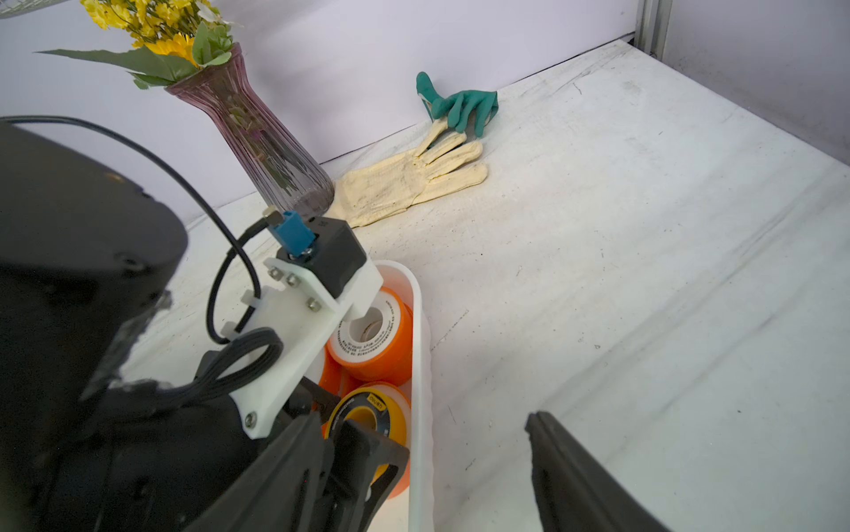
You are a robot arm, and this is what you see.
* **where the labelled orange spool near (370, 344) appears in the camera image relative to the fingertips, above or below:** above
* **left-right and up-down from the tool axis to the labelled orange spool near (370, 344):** 0.041 m to the left and 0.073 m down
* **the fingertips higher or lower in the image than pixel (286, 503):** higher
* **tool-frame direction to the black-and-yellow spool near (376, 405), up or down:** down
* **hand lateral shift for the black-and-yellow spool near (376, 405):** 0.032 m to the left
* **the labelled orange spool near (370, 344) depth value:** 0.235 m
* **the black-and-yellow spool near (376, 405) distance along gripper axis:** 0.085 m
